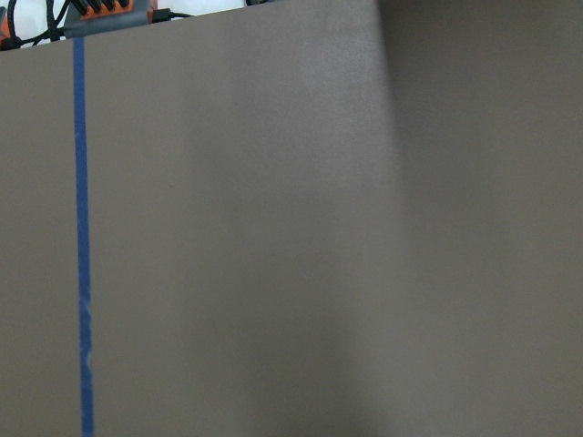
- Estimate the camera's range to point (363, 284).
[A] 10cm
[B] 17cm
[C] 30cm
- C
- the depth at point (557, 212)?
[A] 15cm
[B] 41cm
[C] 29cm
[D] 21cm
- C
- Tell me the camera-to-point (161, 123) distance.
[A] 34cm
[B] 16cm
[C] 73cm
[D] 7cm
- A
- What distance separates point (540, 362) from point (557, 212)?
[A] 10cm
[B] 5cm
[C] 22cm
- A
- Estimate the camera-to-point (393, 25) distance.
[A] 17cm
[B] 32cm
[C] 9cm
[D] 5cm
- B
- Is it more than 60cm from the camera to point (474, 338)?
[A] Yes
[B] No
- B
